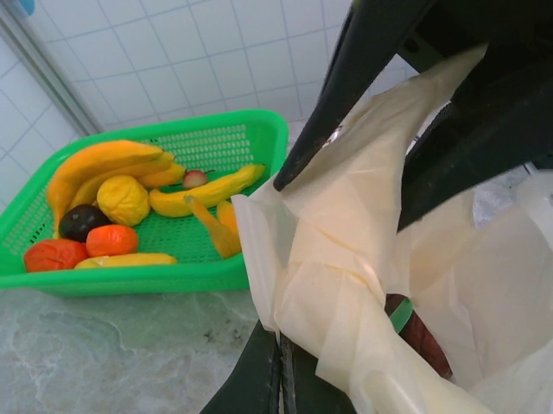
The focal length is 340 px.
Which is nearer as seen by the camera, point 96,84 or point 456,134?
point 456,134

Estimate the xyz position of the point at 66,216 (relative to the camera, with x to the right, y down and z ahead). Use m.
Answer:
(-0.291, 0.010, 0.466)

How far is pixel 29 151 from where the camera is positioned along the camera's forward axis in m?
0.58

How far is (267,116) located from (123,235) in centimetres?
24.4

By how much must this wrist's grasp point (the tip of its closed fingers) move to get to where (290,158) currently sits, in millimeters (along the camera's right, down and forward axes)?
(3, -48, 4)

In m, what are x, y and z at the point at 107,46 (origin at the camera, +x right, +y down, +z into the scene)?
(-0.299, -0.289, 0.596)

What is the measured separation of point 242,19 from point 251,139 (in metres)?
0.23

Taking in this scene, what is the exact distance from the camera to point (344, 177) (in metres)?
0.10

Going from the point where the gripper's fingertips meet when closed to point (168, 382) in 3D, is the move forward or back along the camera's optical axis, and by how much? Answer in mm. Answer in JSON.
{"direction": "forward", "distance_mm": 247}

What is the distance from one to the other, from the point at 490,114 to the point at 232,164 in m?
0.45

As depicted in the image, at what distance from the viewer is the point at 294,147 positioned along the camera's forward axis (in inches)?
3.86

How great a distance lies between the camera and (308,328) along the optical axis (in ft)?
0.25

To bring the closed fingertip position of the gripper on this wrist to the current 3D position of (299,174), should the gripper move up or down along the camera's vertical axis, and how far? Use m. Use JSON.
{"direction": "up", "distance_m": 0.044}

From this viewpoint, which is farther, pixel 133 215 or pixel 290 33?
pixel 290 33

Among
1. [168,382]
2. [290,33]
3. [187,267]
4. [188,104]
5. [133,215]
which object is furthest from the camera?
[188,104]

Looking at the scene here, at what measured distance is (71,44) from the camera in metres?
0.59

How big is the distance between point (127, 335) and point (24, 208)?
0.23 meters

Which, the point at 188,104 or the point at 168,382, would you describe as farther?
the point at 188,104

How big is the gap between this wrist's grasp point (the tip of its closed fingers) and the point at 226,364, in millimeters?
282

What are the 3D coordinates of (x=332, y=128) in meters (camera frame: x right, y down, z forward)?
(0.016, -0.022, 0.093)

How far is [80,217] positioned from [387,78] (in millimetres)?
559

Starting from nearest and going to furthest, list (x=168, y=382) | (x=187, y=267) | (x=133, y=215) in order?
(x=187, y=267) < (x=168, y=382) < (x=133, y=215)

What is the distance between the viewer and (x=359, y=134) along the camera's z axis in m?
0.10

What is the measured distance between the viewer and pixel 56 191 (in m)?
0.47

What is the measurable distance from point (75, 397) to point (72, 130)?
53.0 cm

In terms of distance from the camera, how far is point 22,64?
0.59m

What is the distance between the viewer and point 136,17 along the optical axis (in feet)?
1.84
